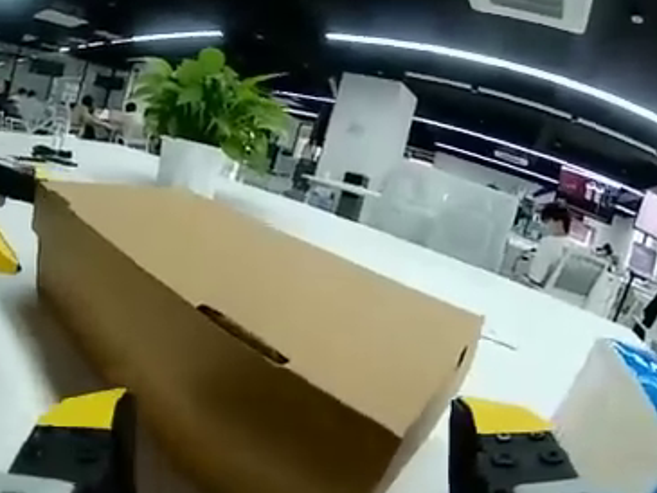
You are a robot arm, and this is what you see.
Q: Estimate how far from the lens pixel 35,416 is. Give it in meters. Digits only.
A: 0.13
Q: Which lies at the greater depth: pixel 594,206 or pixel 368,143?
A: pixel 368,143
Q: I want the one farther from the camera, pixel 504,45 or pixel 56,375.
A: pixel 504,45
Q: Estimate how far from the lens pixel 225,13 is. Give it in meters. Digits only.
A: 3.85
